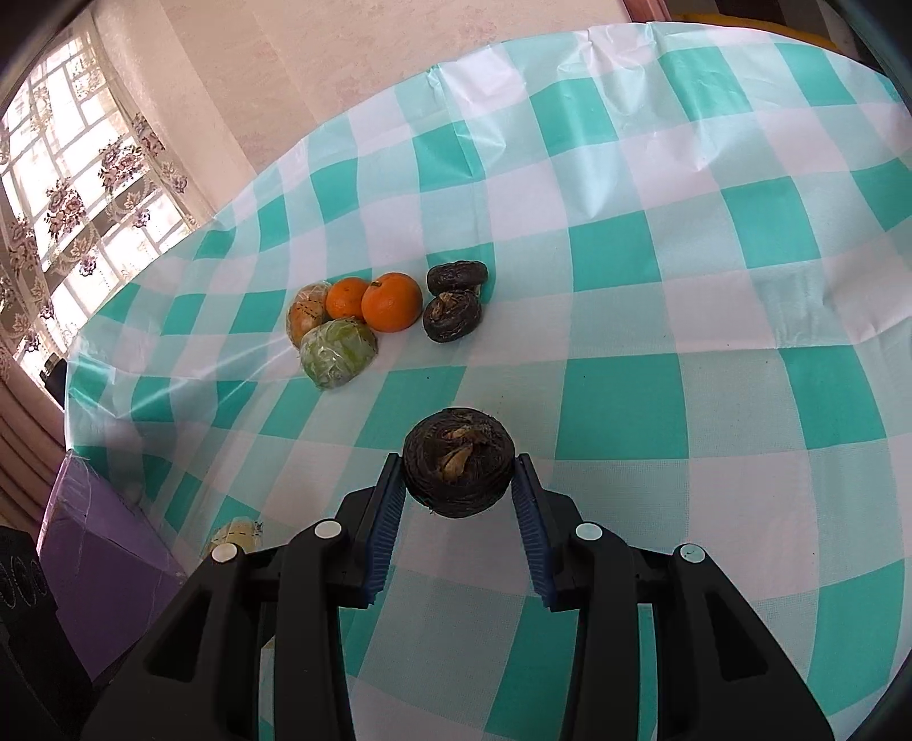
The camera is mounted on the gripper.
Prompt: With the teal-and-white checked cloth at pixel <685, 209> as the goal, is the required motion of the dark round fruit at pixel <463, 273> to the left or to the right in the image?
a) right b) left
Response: a

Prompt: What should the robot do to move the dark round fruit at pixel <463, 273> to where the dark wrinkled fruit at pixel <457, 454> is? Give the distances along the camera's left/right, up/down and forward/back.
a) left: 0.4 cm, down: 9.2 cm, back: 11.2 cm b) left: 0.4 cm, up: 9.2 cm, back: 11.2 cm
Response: a

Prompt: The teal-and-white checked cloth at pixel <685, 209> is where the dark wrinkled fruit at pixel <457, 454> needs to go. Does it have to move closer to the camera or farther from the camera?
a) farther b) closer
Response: a

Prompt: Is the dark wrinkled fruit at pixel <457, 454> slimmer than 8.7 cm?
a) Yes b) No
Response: a

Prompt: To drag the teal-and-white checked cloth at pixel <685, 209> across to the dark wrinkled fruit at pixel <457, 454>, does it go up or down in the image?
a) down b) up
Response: a

